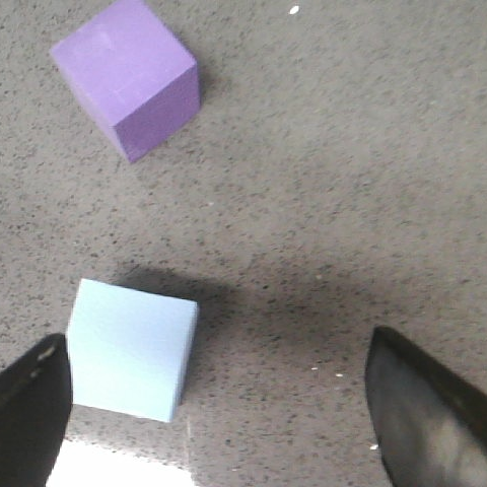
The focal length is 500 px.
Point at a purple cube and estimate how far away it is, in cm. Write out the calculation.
Location: (126, 68)
Endpoints: (89, 21), (175, 129)
Size in pixels = √((175 - 89)² + (129 - 21)²) = 138 px
Real size ≈ 8.1 cm
Distance from the camera = focal length × real size / size in pixels = 500 × 8.1 / 138 = 29.3 cm
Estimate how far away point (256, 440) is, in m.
0.295
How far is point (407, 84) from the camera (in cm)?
34.8
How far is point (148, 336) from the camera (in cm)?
24.1
